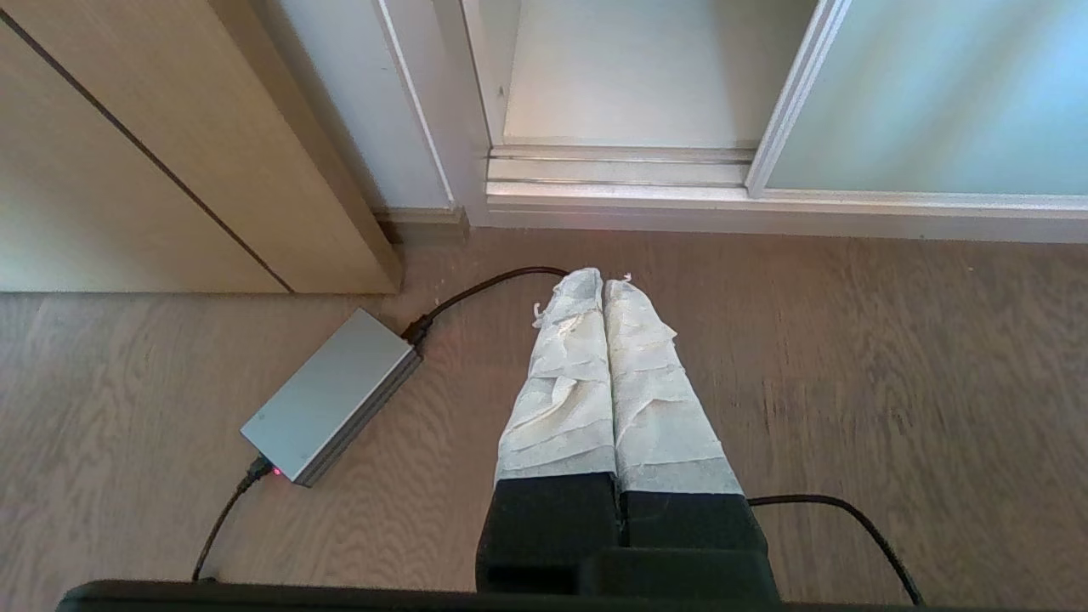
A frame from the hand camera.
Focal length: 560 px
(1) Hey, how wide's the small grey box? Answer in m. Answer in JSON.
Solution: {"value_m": 0.110}
